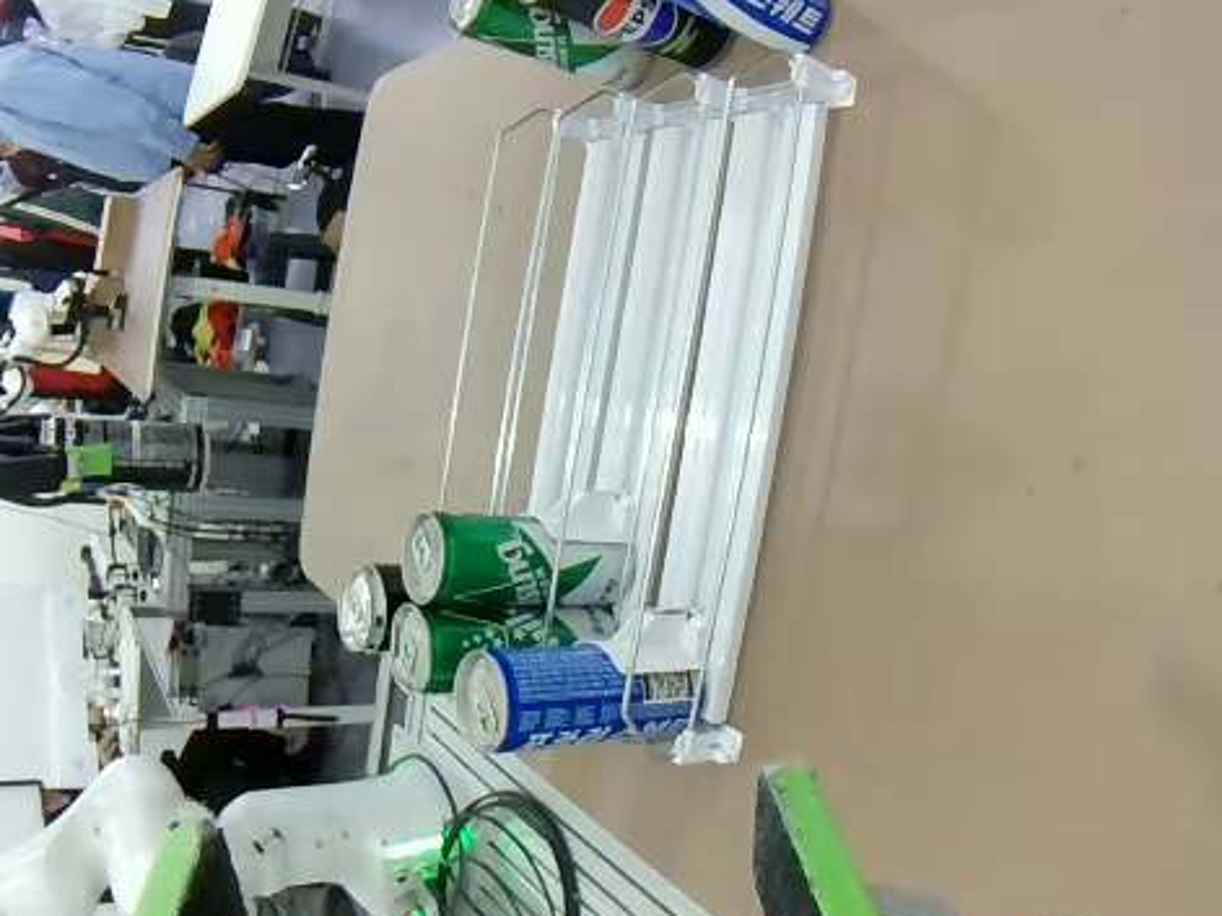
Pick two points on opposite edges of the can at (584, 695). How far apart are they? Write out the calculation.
Actual size ≈ 13.1 cm
Edge pixels: (455, 703), (696, 689)
Size in pixels = √((696 - 455)² + (703 - 689)²) = 241 px
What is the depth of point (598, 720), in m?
0.474
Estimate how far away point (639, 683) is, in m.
0.492
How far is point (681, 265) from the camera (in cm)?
54.9
